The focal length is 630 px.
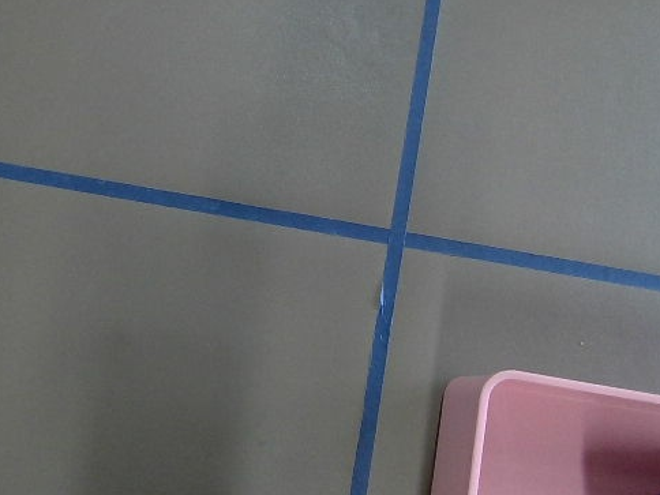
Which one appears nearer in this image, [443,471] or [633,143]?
[443,471]

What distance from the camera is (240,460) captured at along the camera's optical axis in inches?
14.90

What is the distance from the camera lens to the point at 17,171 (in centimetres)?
39.1

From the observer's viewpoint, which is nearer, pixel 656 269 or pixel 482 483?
pixel 482 483

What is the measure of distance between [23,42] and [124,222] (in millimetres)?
137

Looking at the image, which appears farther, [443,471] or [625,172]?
[625,172]

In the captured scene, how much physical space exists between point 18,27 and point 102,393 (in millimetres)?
241

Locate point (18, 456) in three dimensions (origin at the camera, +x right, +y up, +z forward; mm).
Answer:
(-183, -122, 369)

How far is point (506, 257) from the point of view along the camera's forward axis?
0.406 meters

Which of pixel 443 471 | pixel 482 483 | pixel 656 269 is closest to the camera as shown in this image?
pixel 443 471

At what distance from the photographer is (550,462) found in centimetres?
38.9

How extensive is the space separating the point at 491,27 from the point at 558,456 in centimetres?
28.0

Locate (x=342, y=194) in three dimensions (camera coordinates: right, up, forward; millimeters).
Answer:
(8, 34, 404)

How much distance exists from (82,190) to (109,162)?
0.079 feet

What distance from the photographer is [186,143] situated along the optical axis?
1.316 ft

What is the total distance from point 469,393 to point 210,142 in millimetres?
219

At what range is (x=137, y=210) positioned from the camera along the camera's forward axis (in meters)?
0.393

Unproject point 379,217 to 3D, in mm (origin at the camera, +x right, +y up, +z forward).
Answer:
(32, 19, 404)

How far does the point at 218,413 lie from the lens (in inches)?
15.00

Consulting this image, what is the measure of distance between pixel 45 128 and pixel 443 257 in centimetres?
26.6

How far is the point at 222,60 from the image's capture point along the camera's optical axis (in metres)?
0.410

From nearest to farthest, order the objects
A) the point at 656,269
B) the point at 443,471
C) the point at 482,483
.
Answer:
the point at 443,471
the point at 482,483
the point at 656,269

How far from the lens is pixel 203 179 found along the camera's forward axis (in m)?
0.399
